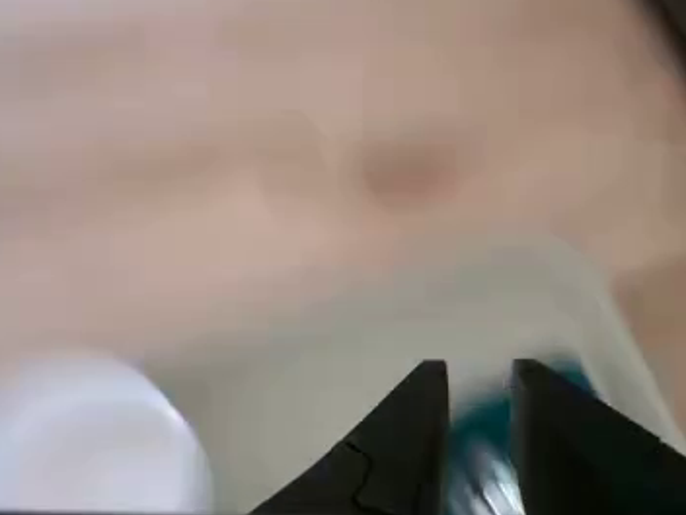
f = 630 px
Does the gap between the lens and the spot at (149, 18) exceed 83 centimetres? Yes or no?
No.
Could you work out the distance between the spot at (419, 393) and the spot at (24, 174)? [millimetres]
317 millimetres.
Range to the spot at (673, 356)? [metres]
0.384 metres.
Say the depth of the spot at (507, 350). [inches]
14.1 inches.
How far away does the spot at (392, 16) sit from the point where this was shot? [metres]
0.427 metres.
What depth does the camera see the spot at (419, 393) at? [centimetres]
8.8 centimetres.
